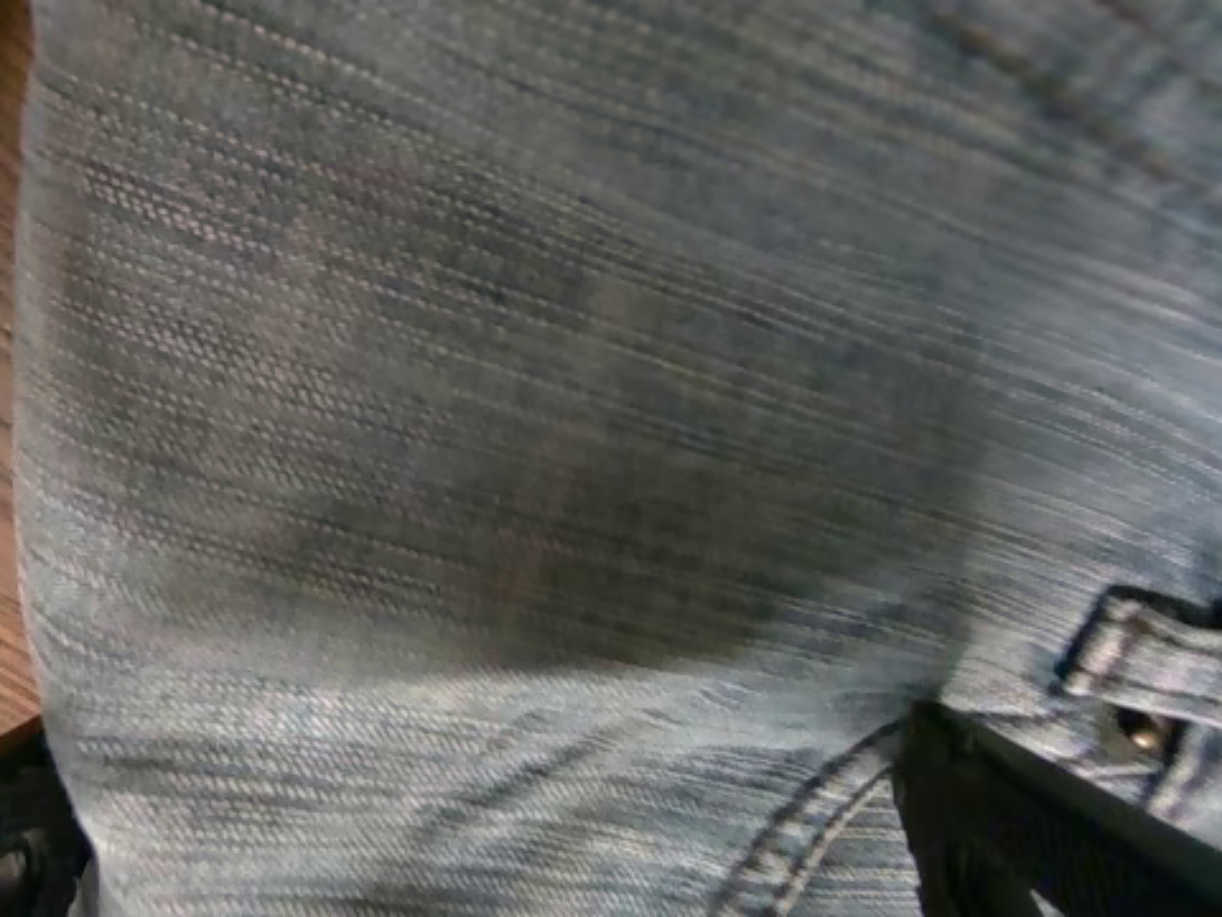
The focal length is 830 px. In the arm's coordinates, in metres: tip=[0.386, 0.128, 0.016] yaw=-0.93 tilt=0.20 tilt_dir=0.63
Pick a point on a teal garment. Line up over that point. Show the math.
Teal garment: pixel (647, 355)
Where the gripper would land: (492, 753)
Gap right in the picture ≈ 0.015 m
Gap up in the picture ≈ 0.046 m
Picture right, in the arm's axes = (cos(yaw), sin(yaw)) = (cos(-0.93), sin(-0.93)) = (0.598, -0.802)
Picture up, in the arm's axes = (-sin(yaw), cos(yaw)) = (0.802, 0.598)
Move = gap right × picture right + gap up × picture up = 0.015 × (0.598, -0.802) + 0.046 × (0.802, 0.598) = (0.046, 0.015) m
Target = tip + move = (0.386, 0.128) + (0.046, 0.015) = (0.432, 0.143) m
Distance to move = √(0.046² + 0.015²) = 0.048 m
Lined up before the move (within 0.02 m)? 0.048 ≥ 0.02, so no
